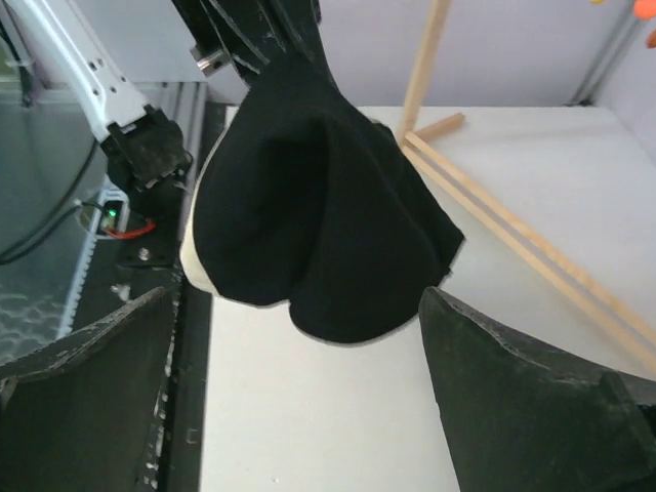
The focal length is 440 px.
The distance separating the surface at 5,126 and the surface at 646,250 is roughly 0.971 metres.
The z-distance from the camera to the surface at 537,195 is 0.676 metres.
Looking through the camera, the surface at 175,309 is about 0.500 metres away.
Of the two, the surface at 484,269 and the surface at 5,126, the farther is the surface at 5,126.
